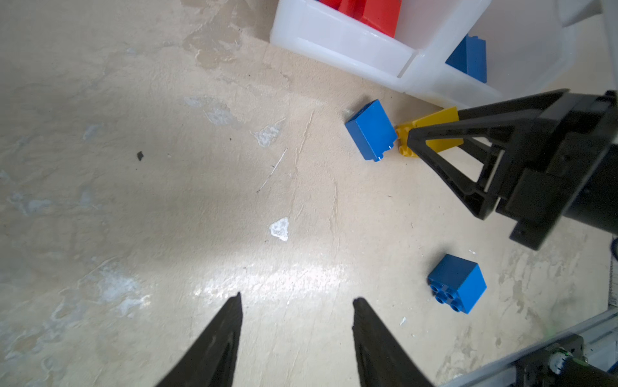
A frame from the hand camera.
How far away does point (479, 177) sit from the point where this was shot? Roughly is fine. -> Close to 0.15 m.
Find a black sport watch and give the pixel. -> I can't spot any black sport watch.
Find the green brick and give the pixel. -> I can't see the green brick here.
